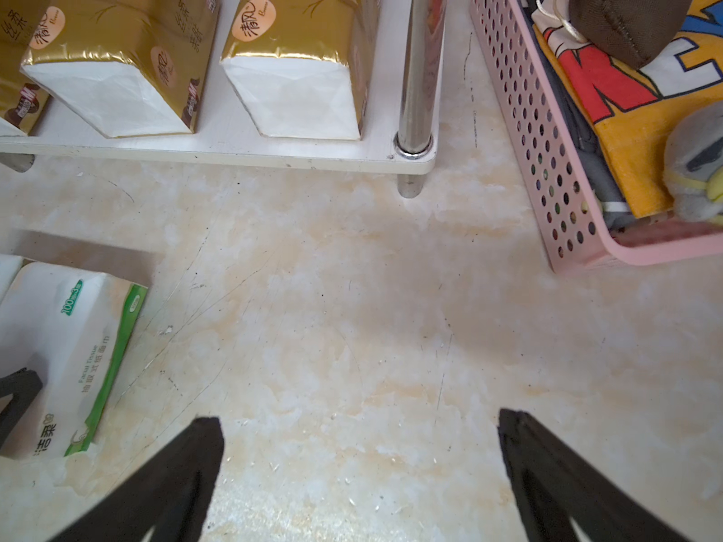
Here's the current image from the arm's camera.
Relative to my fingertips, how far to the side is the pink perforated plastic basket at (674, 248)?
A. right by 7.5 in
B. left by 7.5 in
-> A
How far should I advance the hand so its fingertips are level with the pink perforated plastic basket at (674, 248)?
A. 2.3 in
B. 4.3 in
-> B
